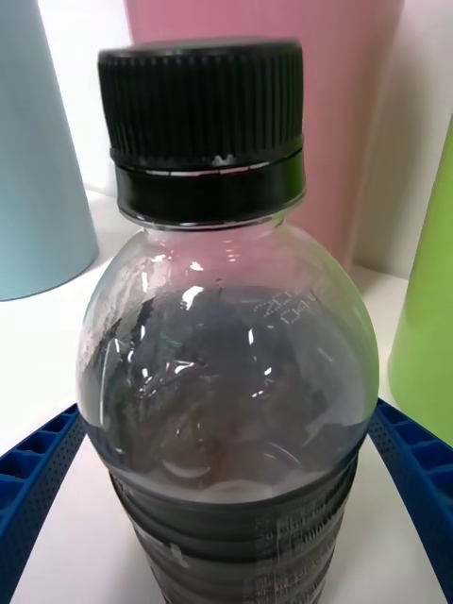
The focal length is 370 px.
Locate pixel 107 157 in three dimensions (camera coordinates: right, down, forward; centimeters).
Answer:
(-16.1, -20.6, 51.4)

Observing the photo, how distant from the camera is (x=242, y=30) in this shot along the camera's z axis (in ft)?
0.536

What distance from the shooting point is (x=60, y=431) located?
4.81 inches

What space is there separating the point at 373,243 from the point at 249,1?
23.6 cm

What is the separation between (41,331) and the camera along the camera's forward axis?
0.969 ft

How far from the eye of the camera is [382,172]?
30.6cm

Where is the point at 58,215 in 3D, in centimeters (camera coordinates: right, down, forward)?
(-14.7, -8.0, 32.9)

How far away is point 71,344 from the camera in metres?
0.280

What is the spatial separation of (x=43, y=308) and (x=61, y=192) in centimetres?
10.3

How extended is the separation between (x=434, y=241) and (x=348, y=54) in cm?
9.9

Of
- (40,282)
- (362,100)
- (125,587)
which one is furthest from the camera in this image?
(40,282)

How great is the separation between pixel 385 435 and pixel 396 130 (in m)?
0.252

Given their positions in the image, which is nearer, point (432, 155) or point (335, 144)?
point (335, 144)

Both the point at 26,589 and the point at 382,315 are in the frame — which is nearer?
the point at 26,589

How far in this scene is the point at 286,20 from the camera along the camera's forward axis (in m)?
0.161

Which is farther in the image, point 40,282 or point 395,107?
point 40,282

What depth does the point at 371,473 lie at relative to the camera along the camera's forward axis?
0.186 m

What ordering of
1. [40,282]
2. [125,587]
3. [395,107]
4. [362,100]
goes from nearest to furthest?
1. [125,587]
2. [362,100]
3. [395,107]
4. [40,282]

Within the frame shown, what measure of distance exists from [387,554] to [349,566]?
0.018 meters

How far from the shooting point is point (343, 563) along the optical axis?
15.5cm

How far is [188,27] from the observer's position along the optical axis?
16.9cm

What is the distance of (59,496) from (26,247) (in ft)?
0.706

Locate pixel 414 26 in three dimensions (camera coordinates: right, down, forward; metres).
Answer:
(0.129, -0.186, 0.246)
